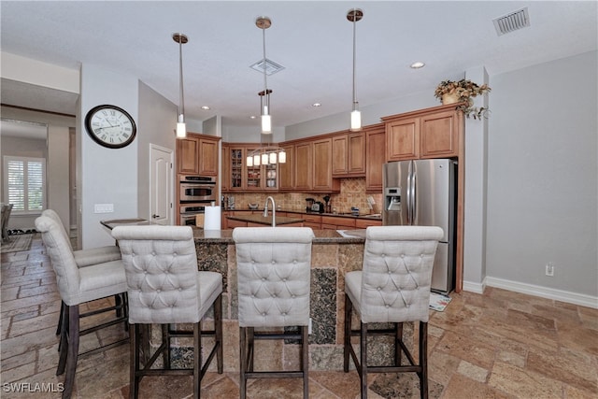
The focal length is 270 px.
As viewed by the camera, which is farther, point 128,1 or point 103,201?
point 103,201

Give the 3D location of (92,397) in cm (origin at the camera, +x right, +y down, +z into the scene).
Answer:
(-128, 123, 171)

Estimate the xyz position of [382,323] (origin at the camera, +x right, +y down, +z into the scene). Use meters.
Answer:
(0.62, 0.92, 2.03)

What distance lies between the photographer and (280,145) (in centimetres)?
620

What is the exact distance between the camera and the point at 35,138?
7992mm

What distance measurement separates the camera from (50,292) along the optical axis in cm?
339

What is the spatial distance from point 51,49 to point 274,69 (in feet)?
8.01

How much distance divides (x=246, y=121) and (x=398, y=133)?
3.34 metres

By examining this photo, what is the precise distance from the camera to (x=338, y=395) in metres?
1.75

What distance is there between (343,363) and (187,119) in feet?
17.5

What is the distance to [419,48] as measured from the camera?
9.68ft

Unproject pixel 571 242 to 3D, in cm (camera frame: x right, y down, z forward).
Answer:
(317, 50, 319)

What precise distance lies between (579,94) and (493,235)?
186 cm

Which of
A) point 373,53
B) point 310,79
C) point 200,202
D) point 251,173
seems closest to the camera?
point 373,53

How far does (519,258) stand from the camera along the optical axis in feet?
11.5

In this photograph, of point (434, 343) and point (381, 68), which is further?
point (381, 68)

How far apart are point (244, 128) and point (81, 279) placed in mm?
5294

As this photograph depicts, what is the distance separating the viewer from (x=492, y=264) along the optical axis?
3.71 m

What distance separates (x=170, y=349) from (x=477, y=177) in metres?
3.73

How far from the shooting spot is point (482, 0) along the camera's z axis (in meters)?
2.22

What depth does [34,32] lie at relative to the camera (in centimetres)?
267

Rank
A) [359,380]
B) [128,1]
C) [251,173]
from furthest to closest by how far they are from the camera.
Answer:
[251,173] > [128,1] > [359,380]

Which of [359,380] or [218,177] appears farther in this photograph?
[218,177]
